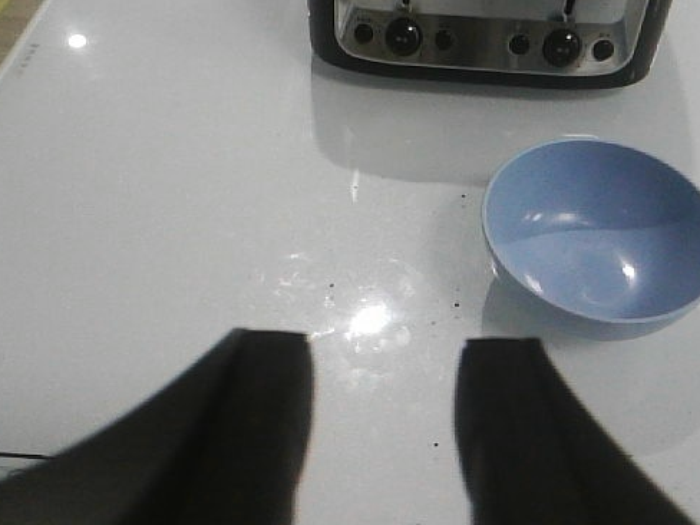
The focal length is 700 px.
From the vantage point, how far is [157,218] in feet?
1.558

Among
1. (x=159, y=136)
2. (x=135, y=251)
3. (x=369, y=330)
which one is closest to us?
(x=369, y=330)

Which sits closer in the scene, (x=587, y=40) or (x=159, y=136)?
(x=587, y=40)

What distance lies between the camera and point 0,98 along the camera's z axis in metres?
0.552

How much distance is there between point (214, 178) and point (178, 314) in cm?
11.1

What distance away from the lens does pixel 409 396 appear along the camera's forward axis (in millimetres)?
392

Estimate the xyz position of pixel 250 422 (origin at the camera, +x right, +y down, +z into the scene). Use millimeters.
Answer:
(-13, 21, 94)

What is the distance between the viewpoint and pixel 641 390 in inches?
15.26

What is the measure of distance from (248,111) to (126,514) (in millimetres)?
486

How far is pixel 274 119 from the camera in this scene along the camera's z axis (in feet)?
1.738

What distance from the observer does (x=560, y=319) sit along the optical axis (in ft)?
1.208

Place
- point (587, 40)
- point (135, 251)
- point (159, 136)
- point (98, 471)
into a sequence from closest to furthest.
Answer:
1. point (98, 471)
2. point (135, 251)
3. point (587, 40)
4. point (159, 136)

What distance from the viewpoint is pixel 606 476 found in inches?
3.18

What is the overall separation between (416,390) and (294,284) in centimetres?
10.2

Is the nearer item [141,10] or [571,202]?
[571,202]

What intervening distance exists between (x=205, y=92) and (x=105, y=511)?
50.9 cm

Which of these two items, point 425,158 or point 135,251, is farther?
point 425,158

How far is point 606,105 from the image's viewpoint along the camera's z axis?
526 millimetres

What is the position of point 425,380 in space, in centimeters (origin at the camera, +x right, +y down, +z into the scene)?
(4.2, 6.6, 39.6)

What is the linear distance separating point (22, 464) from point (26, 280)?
0.120m

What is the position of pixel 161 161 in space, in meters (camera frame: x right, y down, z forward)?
(-0.134, -0.072, 0.507)

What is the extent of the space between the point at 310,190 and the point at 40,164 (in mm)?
191

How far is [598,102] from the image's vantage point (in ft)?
1.734
